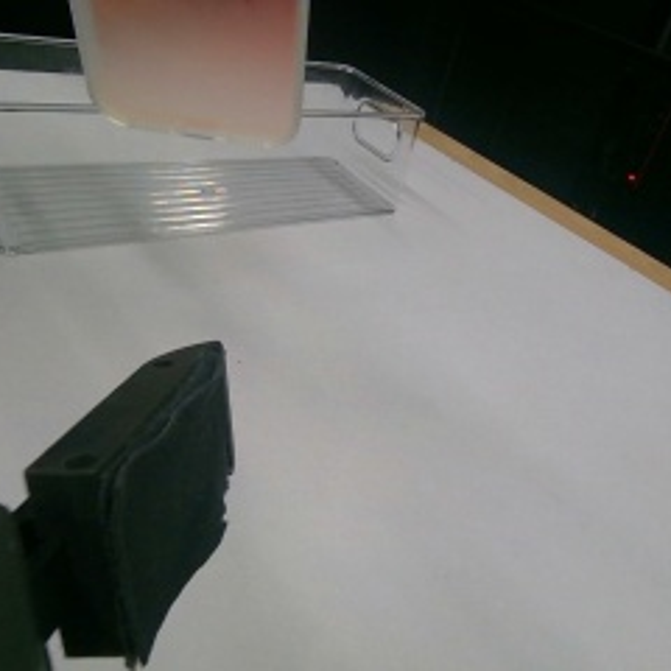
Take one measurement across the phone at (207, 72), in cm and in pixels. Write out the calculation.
Real span ≈ 7.8 cm
Endpoints: (85, 72), (303, 72)
Apparent span = 303 − 85 = 218 px
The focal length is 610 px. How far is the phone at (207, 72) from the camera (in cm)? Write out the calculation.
Distance from the camera = focal length × real span ÷ apparent span = 610 × 7.8 ÷ 218 = 21.8 cm
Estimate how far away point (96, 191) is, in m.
0.354
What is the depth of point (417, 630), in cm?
19.3
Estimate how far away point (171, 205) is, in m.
0.363
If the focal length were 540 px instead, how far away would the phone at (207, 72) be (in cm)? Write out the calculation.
Distance from the camera = focal length × real span ÷ apparent span = 540 × 7.8 ÷ 218 = 19.3 cm
